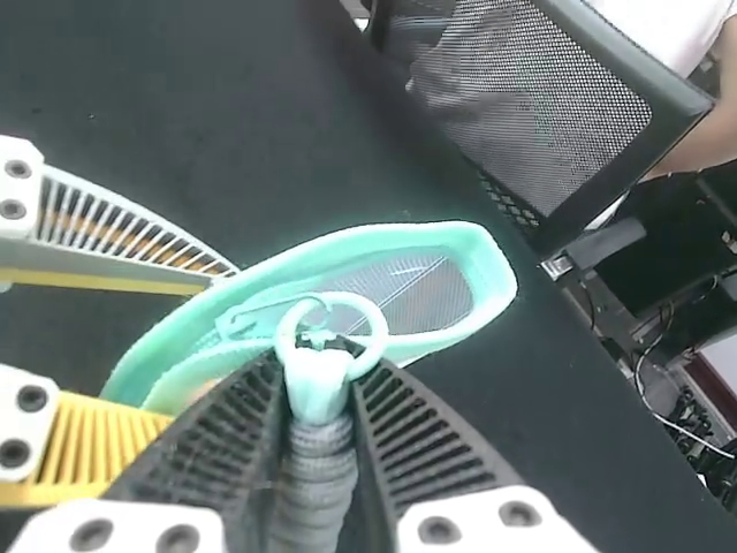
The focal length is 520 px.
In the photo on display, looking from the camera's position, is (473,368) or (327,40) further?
(327,40)

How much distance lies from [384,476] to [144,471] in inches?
1.52

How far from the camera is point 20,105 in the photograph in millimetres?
388

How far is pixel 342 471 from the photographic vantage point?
11.1 cm

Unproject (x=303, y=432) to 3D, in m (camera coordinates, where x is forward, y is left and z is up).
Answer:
(0.111, 0.012, -0.035)

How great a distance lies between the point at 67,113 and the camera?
0.399 meters

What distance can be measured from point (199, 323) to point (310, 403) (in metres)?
0.049

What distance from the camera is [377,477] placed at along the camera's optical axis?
0.088m

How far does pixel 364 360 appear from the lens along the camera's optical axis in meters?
0.116

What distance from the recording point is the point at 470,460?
8.9cm

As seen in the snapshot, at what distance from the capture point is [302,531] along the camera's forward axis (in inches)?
4.43

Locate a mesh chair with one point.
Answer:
[552, 104]

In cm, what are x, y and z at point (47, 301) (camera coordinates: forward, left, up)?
(32.4, 19.4, -2.0)

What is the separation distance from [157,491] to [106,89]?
0.426 metres

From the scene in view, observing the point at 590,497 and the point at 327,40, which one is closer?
the point at 590,497

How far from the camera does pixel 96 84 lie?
424 millimetres

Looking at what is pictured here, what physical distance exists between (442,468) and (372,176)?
0.414 m

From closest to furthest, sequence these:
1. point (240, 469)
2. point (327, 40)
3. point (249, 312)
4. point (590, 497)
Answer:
point (240, 469)
point (249, 312)
point (590, 497)
point (327, 40)
